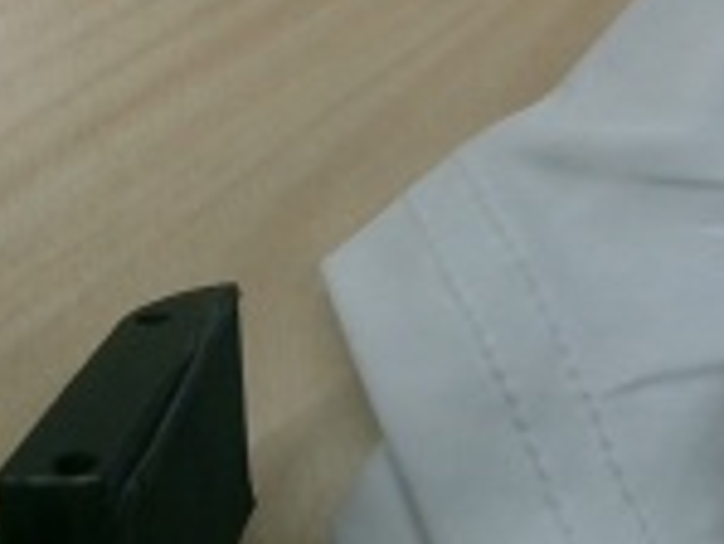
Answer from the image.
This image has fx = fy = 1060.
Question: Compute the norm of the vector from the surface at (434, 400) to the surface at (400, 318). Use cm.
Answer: It comes to 1.2cm.

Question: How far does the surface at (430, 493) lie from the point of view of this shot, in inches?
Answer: Approximately 3.7in.

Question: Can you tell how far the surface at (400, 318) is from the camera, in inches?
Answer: Somewhere near 4.3in.

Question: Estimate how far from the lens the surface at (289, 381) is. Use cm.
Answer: It's roughly 12.2cm from the lens.

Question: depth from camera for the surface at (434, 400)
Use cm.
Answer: I'd say 10.0cm.

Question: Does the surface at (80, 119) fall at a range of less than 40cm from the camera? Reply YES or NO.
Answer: YES

